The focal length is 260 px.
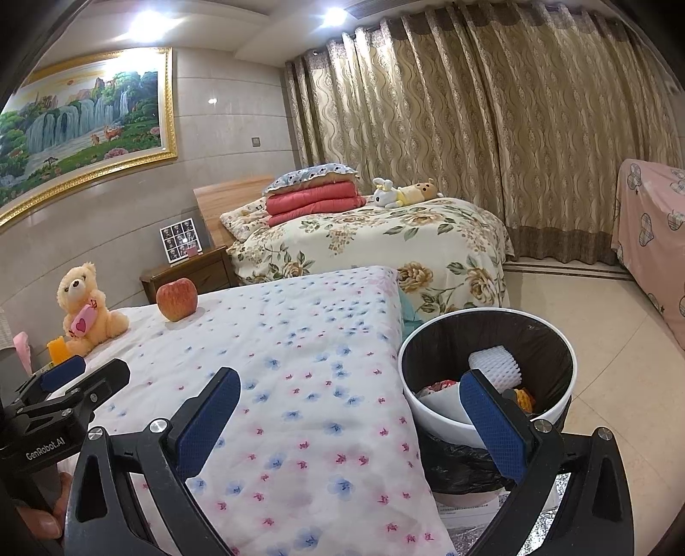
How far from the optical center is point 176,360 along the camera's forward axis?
308 mm

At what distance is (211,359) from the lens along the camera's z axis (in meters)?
0.30

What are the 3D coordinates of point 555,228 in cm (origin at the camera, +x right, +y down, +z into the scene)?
(150.3, -47.5, 142.7)

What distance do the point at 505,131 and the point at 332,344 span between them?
6.279 ft

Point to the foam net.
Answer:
(495, 366)

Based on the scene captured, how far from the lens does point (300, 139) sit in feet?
7.30

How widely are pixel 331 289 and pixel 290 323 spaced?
0.11m

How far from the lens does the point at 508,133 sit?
52.03 inches

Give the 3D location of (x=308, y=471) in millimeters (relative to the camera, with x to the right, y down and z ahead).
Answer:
(-26, 117, 144)

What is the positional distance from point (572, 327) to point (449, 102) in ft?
5.67

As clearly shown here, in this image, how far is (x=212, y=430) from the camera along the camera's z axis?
0.08m

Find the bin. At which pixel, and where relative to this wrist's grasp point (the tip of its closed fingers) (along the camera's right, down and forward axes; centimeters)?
(433,413), offset (6.8, 6.1, 6.2)

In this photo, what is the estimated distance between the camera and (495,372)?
271 millimetres

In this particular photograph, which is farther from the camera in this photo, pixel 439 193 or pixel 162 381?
pixel 439 193

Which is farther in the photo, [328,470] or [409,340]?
[409,340]

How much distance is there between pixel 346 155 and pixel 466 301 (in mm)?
1809

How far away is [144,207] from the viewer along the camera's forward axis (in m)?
1.28

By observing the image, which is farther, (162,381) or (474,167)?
(474,167)

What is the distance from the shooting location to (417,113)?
163.8 cm
